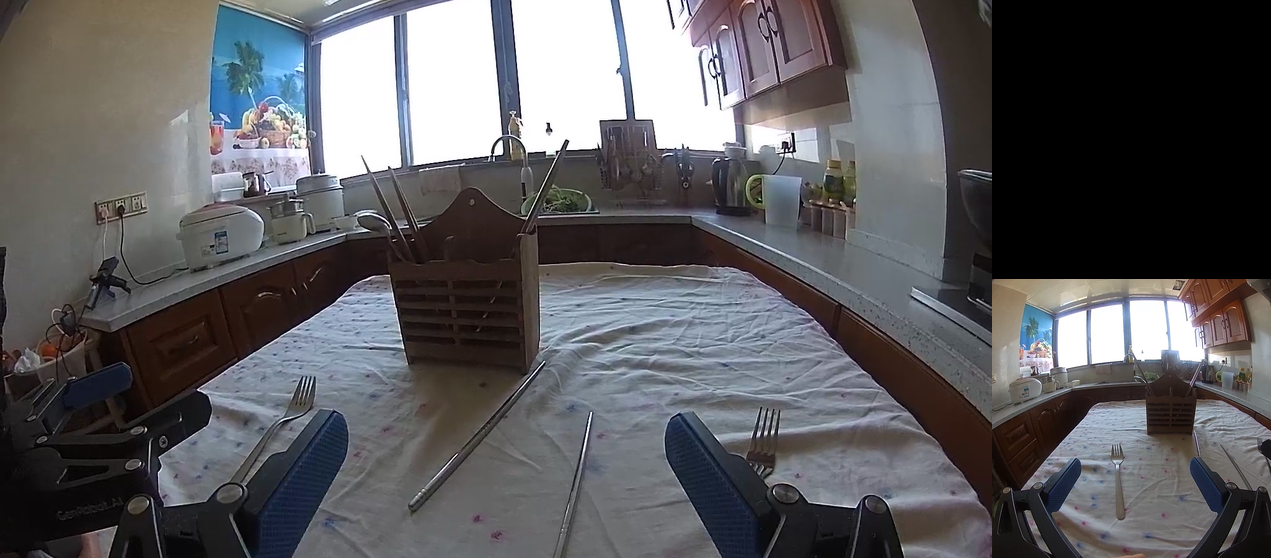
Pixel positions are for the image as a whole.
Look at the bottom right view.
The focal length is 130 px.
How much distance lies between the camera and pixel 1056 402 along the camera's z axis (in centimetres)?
113.5

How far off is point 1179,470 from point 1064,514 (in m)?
0.224

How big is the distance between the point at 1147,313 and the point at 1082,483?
2.370 meters

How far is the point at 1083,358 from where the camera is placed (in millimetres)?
1981

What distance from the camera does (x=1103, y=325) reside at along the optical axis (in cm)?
178.3

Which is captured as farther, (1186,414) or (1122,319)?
(1122,319)

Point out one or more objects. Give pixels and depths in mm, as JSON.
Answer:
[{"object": "fork", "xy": [1117, 478], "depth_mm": 228}]

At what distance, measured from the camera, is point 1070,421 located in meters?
1.409

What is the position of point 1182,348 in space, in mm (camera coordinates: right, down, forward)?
(823, -1138, 1809)

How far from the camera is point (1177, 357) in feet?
5.174

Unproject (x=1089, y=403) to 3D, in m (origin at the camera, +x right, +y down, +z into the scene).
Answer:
(-0.475, -0.178, 1.460)

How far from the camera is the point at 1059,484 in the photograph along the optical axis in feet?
0.225

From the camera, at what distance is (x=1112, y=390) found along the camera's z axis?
140.0cm

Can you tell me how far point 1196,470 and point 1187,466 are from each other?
175mm

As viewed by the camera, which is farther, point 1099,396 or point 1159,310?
point 1159,310

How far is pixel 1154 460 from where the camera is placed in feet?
0.905

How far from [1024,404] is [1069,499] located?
1017mm

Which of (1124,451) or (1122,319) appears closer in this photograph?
(1124,451)
